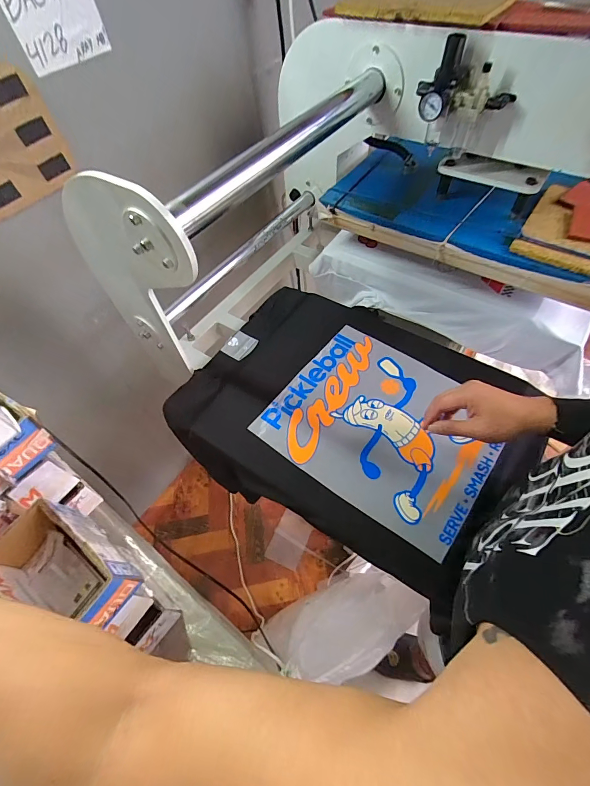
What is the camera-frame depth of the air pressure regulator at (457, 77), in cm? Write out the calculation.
Opposite edges: (416, 94), (515, 95)
Real size across the view ~ 15.3 cm
Apparent size = sqrt((515 - 416)**2 + (95 - 94)**2) = 99 px
Focal length ~ 350 px
Distance = focal length * real size / apparent size = 350 * 15.3 / 99 = 54.1 cm
